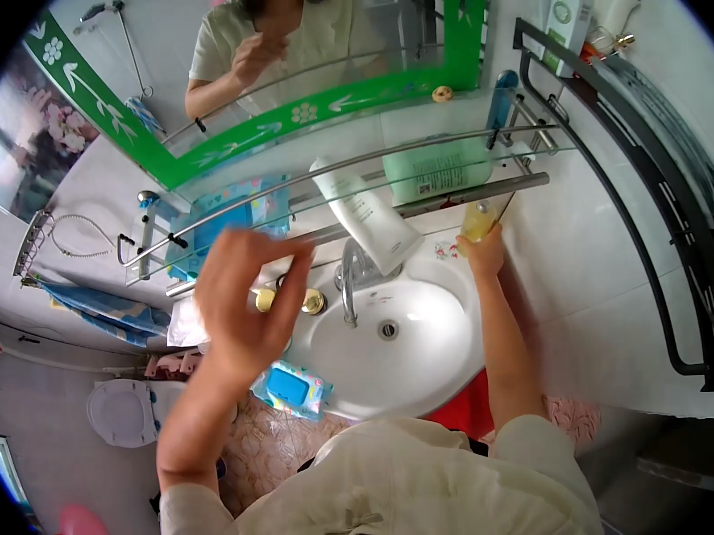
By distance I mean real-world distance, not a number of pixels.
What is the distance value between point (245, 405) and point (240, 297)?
5.228 feet

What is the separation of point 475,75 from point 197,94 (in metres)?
0.52

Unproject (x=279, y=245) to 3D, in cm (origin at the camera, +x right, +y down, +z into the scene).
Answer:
(-4.5, -1.3, 15.7)

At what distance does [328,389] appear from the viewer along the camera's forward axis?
1.919 feet

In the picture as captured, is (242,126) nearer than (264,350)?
No

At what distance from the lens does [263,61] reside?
12.38 inches

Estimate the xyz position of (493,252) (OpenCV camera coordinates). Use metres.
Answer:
(0.264, -0.031, 0.488)

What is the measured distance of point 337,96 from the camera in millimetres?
262

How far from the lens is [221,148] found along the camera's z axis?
0.28m

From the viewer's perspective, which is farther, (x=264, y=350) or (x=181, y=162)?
(x=181, y=162)

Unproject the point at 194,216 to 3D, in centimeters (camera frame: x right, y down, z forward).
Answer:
(-23.6, -7.5, 34.2)

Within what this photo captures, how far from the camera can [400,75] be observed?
0.26 metres

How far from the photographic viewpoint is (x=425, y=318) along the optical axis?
65.6 cm

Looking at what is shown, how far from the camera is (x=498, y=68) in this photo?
0.24 metres

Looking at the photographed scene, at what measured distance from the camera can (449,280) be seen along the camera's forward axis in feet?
2.09

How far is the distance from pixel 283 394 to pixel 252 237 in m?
0.54

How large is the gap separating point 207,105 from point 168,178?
21.8cm

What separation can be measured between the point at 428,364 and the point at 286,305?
53.7 cm

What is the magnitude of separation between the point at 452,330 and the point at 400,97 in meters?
0.52

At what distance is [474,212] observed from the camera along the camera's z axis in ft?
1.64
